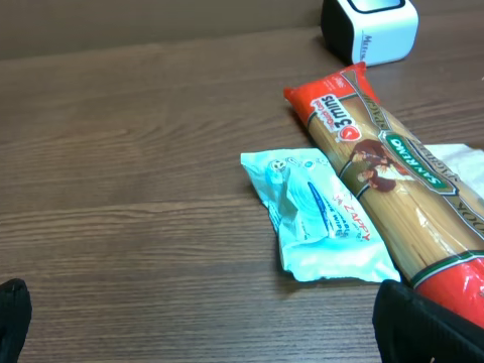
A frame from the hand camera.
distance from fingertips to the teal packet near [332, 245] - 171 millimetres
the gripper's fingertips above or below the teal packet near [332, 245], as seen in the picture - below
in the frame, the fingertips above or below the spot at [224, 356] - above
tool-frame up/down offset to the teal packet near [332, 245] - 71 millimetres down
